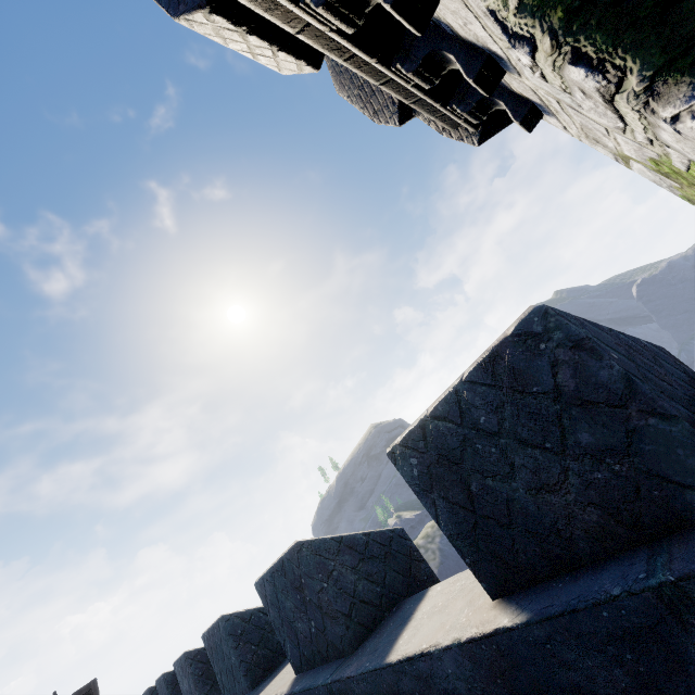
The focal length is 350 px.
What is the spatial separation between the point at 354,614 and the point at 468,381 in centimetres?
260

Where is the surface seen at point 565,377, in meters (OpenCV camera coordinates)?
(0.95, 0.13, 1.51)

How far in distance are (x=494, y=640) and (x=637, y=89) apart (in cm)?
217

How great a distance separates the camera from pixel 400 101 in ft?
16.0

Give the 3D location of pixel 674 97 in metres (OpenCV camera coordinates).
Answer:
(0.82, -0.63, 0.87)

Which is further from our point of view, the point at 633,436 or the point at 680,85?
the point at 633,436

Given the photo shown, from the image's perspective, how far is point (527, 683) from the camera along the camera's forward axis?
1.55 m

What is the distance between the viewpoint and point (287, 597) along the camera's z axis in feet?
11.6

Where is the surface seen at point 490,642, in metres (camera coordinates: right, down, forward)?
(0.68, 1.40, 1.64)

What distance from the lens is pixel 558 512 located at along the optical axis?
1611 mm

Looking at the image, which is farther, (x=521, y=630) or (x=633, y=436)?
(x=521, y=630)

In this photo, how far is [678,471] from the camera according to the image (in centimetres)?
130

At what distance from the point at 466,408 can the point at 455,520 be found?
0.69 metres

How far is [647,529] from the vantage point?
139cm

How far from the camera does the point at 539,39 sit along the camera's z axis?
1047mm

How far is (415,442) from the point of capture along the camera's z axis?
2123mm

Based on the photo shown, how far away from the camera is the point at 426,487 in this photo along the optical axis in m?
2.12

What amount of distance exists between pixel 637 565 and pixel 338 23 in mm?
3343

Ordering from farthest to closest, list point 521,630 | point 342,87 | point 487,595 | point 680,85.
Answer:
point 342,87
point 487,595
point 521,630
point 680,85

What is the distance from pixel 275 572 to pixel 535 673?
2799 millimetres

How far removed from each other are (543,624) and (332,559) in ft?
7.48

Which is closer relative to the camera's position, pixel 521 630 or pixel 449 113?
pixel 521 630

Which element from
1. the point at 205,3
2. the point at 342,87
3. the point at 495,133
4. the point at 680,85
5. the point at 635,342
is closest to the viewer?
the point at 680,85
